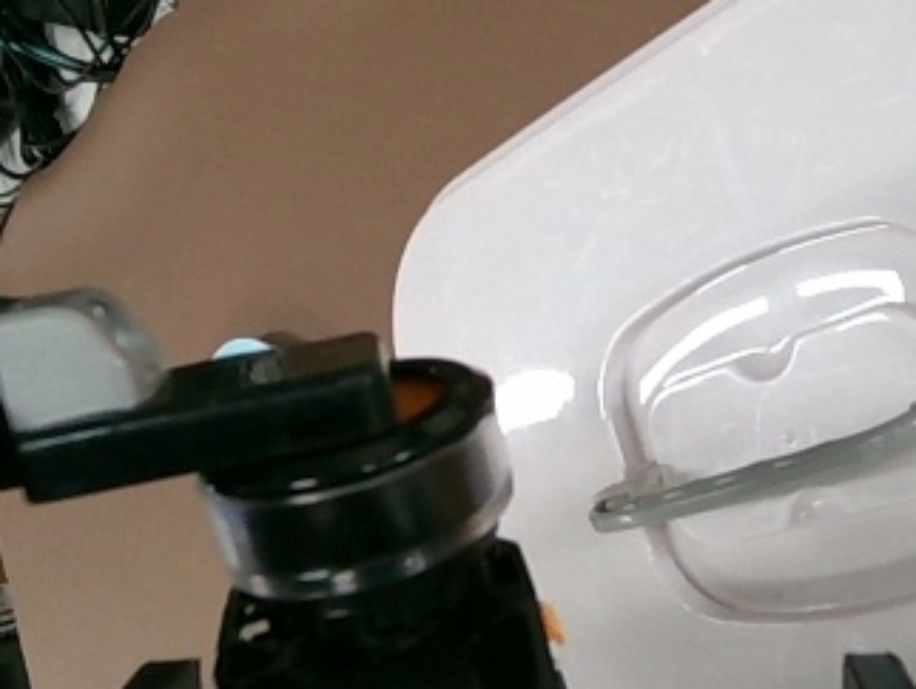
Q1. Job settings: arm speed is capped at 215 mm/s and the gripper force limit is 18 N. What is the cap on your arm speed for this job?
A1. 215 mm/s

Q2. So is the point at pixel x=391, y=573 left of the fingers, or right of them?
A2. Left

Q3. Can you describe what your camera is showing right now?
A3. Black gripper hardware with a clear-rimmed round part is in the foreground, with a clear plastic container that has a grey handle-like bar on a white surface to the right, a brown surface behind, and tangled cables in the top left corner.

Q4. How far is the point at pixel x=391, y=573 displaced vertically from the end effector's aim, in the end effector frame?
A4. Up: 34 millimeters

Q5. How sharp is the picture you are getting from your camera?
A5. It is somewhat soft and grainy, with bright glare on the shiny surfaces.

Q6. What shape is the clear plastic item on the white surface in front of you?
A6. It looks like a rectangle with rounded corners.

